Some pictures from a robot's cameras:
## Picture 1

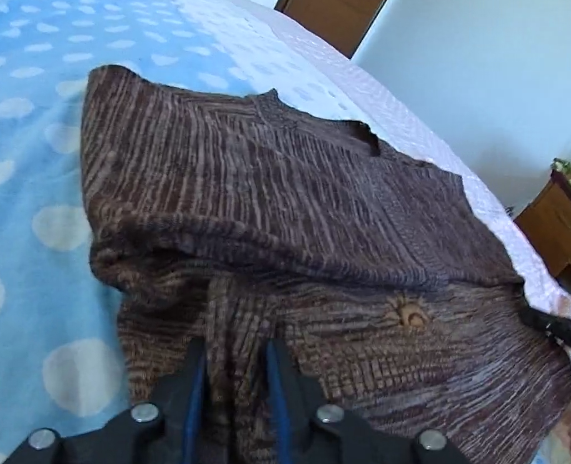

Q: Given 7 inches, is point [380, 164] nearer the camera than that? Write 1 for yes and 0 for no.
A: 0
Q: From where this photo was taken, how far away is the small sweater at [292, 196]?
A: approximately 8.2 inches
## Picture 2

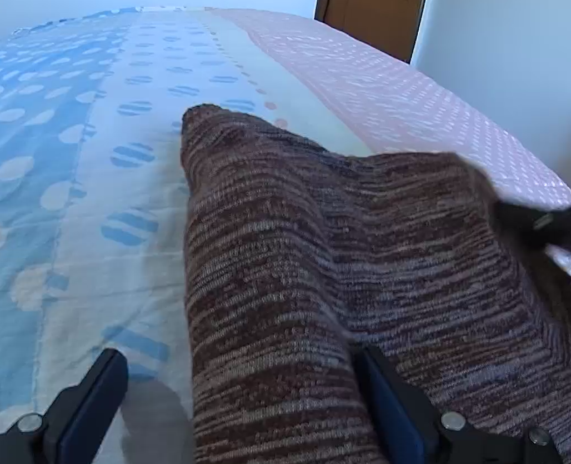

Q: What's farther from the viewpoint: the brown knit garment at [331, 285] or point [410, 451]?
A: the brown knit garment at [331, 285]
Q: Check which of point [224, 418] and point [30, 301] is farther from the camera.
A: point [30, 301]
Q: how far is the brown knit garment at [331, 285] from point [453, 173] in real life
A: approximately 4.5 inches
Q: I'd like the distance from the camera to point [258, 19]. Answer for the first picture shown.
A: approximately 29.1 inches
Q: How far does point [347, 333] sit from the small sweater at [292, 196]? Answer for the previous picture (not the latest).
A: approximately 3.6 inches
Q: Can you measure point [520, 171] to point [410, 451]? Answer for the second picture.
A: approximately 15.5 inches
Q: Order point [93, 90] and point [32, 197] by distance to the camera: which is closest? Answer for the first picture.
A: point [32, 197]
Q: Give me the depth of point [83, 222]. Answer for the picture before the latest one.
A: approximately 5.4 inches
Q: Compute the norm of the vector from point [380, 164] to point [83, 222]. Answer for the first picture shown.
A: approximately 10.8 inches
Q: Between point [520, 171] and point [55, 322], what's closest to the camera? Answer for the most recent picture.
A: point [55, 322]
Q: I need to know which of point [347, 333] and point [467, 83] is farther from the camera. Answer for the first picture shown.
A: point [467, 83]
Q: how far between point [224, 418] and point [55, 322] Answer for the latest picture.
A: approximately 3.5 inches
